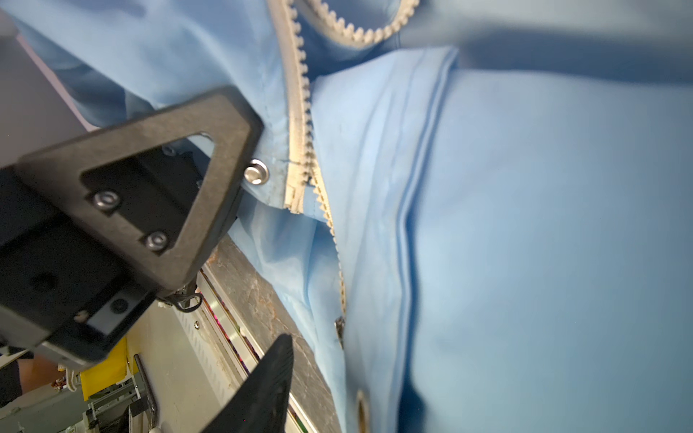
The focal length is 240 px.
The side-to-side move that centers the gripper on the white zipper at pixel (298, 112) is 1.5 centimetres to the left.
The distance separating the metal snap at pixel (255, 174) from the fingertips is 7.1 centimetres.
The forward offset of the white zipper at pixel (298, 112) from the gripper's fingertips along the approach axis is 2.1 centimetres.
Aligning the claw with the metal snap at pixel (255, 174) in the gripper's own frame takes 3.4 centimetres to the left and 5.7 centimetres up.
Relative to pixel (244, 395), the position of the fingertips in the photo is higher.
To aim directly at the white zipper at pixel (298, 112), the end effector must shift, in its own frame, up.
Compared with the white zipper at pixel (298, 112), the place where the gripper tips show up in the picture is lower.
